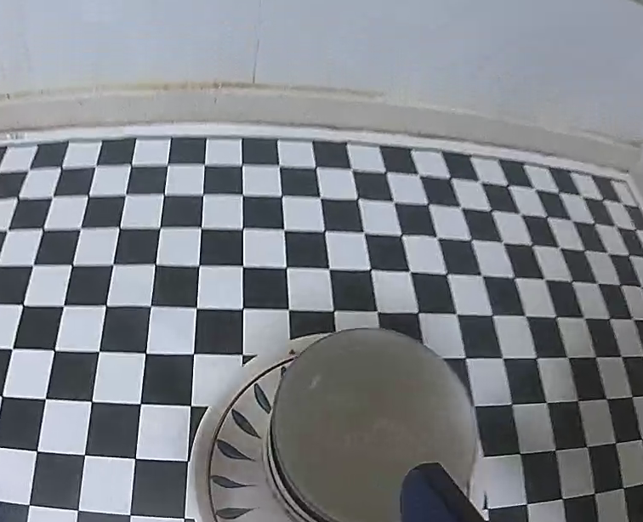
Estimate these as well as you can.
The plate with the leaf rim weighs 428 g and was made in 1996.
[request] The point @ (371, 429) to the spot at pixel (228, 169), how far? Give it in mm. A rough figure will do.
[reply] 340 mm.
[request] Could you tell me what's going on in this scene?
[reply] A plate with dark leaves around its rim sits on a black-and-white checkered surface, with a plain greyish-beige round piece on top of it. A dark blue tip reaches in from the bottom edge, and a pale wall runs along the back.
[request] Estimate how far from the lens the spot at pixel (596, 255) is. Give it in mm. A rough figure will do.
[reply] 551 mm.
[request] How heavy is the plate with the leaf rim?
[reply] The plate weighs 428 g.
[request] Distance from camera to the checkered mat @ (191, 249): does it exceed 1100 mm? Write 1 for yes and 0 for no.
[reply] 0
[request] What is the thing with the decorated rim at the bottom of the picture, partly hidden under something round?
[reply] A plate with a leaf pattern
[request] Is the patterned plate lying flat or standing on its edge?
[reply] It is lying flat.
